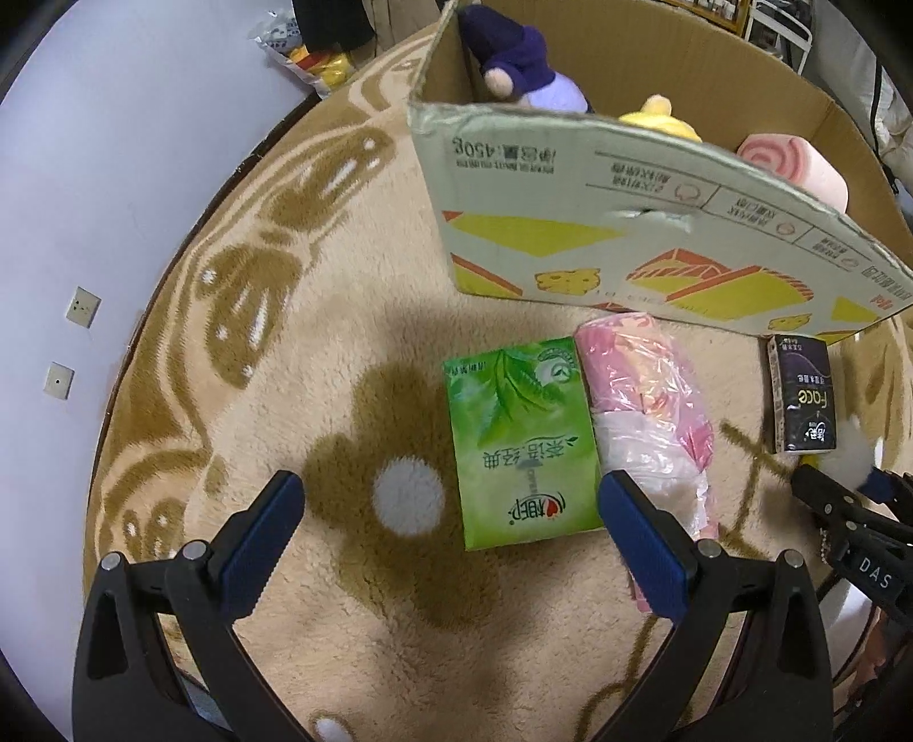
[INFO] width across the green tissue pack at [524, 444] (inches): 2.0
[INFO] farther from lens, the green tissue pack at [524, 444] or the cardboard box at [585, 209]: green tissue pack
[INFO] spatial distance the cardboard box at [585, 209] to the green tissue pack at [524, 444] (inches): 3.1
